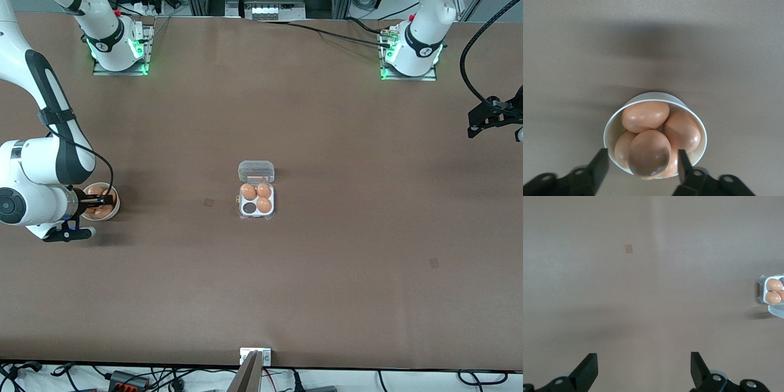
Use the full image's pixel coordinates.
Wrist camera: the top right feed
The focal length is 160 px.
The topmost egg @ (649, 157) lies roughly 1.7 centimeters from the fingertips.
